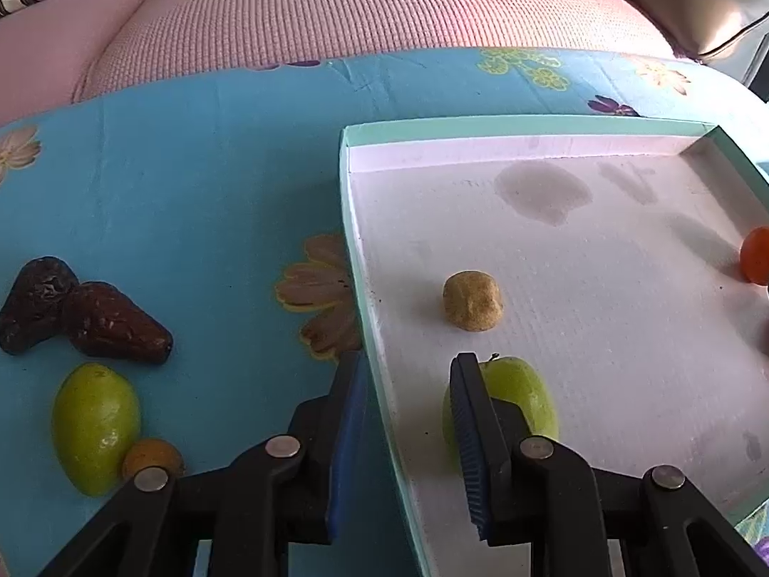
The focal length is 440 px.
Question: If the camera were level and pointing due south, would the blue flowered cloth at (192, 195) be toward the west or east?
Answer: east

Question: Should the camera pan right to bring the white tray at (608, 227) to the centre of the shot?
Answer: yes

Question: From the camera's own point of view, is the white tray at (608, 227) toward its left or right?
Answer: right

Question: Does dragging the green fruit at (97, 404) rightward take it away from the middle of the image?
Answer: no

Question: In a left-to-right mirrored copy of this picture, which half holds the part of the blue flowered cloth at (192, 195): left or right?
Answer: right

